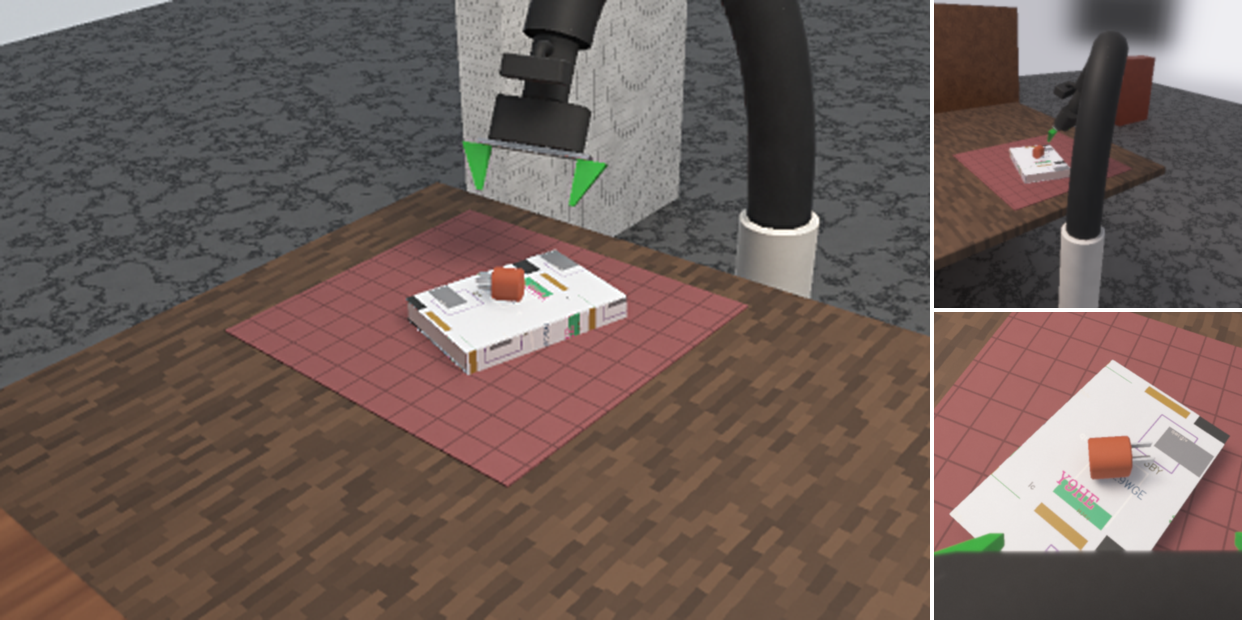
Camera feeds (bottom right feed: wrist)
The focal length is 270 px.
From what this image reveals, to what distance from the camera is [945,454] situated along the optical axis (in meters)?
0.26

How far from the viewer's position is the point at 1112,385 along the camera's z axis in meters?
0.25

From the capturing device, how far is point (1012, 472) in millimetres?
219

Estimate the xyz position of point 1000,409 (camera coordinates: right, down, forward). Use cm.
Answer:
(-8.2, -5.4, 27.2)

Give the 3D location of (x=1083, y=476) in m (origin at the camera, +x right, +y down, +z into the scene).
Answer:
(-0.003, 0.008, 0.215)

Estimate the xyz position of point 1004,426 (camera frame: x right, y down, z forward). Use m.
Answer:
(-0.076, -0.037, 0.265)

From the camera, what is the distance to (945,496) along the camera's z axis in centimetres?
24.2

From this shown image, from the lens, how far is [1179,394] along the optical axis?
27.1cm

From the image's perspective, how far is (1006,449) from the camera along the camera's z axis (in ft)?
0.84

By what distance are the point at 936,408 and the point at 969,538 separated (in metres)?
0.13

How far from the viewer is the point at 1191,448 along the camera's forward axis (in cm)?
22.0

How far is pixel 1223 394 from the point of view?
0.27 meters

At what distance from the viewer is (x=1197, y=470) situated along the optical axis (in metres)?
0.21
